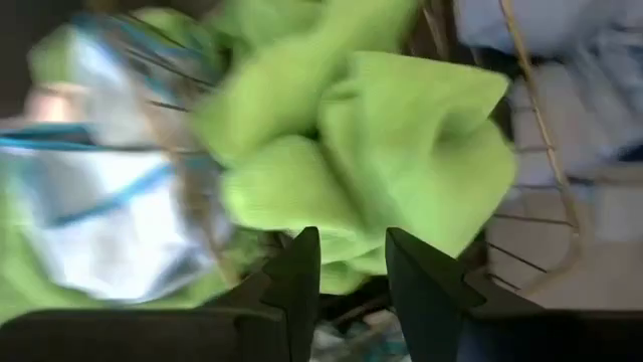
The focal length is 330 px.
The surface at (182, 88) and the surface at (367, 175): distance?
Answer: 151 mm
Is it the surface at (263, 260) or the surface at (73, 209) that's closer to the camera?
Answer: The surface at (73, 209)
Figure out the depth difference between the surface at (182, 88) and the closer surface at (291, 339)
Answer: 171 mm
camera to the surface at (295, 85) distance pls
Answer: 206 mm
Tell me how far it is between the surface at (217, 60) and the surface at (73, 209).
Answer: 152 mm
